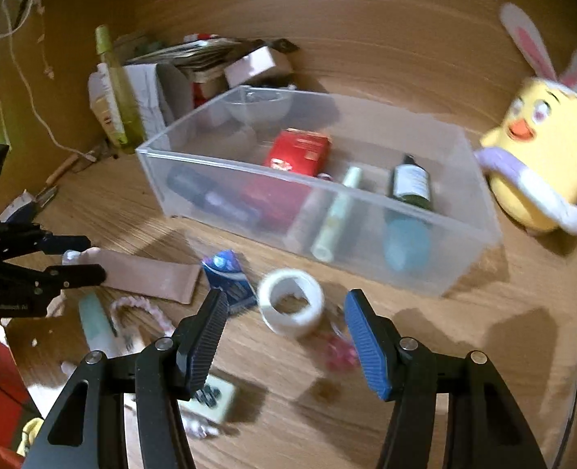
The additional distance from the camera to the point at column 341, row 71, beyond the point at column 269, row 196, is 146 millimeters.
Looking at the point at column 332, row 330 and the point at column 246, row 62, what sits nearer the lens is the point at column 332, row 330.
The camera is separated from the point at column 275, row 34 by 288 millimeters.
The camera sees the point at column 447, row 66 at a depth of 225 millimeters.
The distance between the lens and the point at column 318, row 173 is 249 millimeters.
